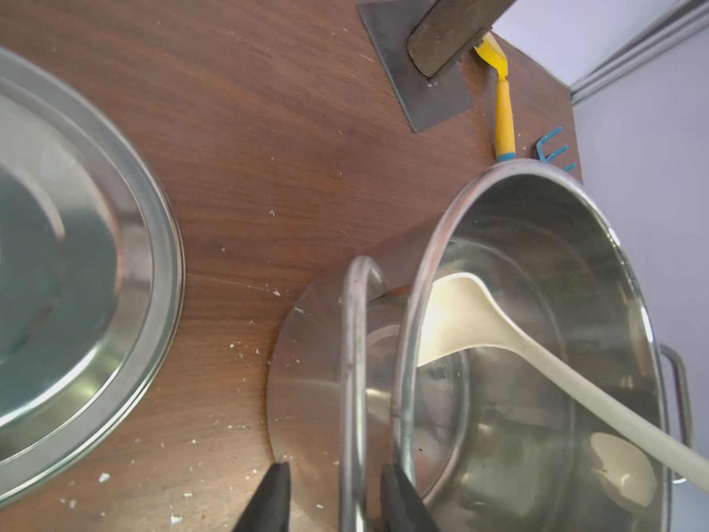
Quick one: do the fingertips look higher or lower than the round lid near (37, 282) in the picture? Lower.
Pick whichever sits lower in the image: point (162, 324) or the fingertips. The fingertips.
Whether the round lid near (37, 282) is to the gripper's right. Nope.
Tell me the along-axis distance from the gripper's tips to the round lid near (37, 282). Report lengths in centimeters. 10.7
